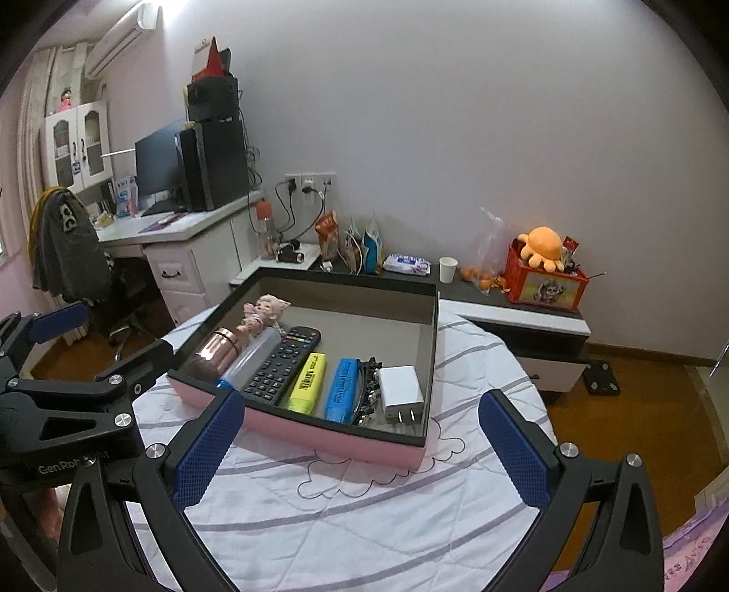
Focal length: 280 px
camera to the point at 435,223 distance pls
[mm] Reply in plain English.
1114 mm or so.
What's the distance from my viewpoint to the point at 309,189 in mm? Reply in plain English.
Somewhere near 1152 mm.
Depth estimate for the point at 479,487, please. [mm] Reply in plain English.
Close to 201 mm.
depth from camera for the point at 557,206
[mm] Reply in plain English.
The point at 557,206 sits about 904 mm away.
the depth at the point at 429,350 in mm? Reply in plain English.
Somewhere near 342 mm.
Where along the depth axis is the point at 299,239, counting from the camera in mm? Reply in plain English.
I'd say 1306 mm.
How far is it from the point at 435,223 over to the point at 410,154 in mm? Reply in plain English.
Looks like 311 mm.
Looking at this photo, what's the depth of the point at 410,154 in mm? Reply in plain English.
Roughly 983 mm.
